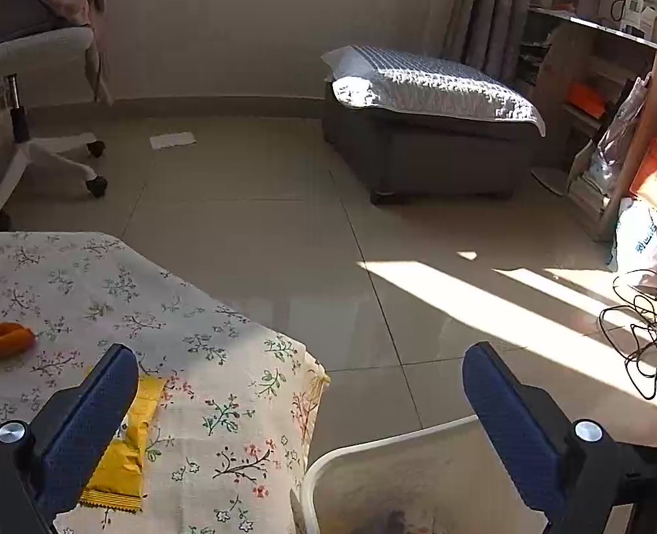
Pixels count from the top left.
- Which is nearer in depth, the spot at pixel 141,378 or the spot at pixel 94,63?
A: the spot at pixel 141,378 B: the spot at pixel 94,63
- A
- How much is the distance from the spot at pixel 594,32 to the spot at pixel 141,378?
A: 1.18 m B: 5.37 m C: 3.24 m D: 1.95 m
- D
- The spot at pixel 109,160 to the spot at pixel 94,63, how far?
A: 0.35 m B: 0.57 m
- A
